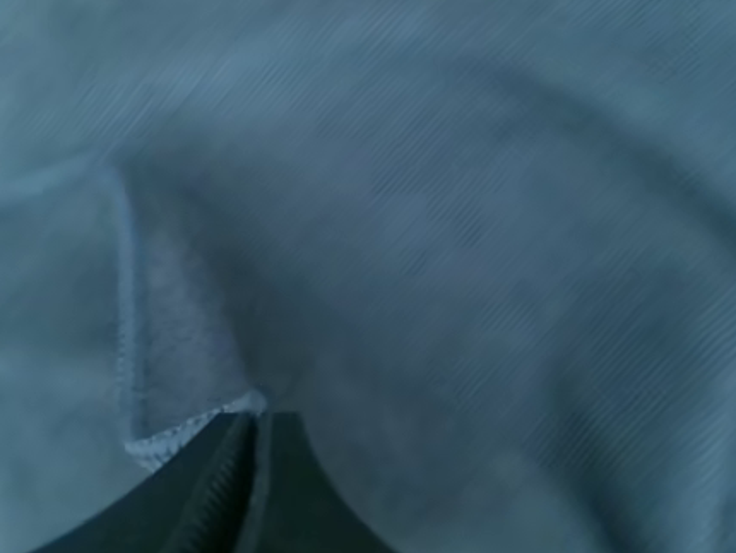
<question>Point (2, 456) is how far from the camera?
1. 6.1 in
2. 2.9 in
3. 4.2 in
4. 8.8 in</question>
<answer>4. 8.8 in</answer>
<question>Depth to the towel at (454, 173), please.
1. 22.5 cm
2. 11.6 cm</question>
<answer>1. 22.5 cm</answer>
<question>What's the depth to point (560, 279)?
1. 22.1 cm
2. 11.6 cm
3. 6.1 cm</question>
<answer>1. 22.1 cm</answer>
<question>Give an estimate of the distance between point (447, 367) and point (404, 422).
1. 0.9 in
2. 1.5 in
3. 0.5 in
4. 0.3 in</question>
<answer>1. 0.9 in</answer>
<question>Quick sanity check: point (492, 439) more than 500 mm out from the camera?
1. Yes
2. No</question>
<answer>2. No</answer>
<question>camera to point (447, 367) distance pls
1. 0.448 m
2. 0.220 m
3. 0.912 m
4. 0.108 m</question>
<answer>2. 0.220 m</answer>
